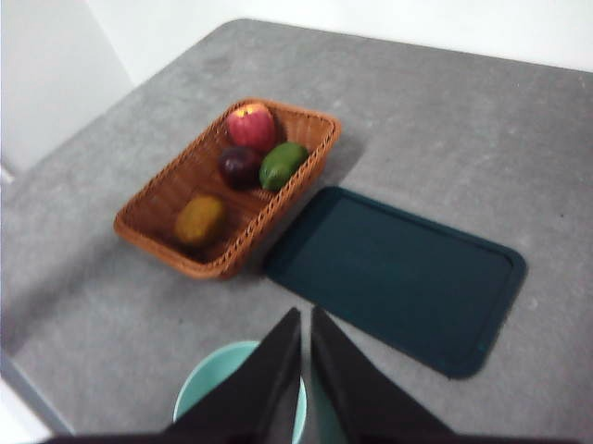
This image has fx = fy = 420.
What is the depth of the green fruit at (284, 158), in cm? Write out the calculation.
Real size: about 7.2 cm
Endpoints: (262, 185), (296, 144)
Size in pixels = sqrt((296 - 262)^2 + (185 - 144)^2) = 53 px
Depth = focal length * real size / size in pixels = 420 * 7.2 / 53 = 57.1 cm
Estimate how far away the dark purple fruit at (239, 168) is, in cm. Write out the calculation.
Real size: about 5.6 cm
Endpoints: (239, 146), (239, 188)
Size in pixels = 188 - 146 = 42 px
Depth = focal length * real size / size in pixels = 420 * 5.6 / 42 = 56.0 cm
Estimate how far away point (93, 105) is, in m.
1.445
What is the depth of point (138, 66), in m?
1.423
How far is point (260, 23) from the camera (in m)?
0.939
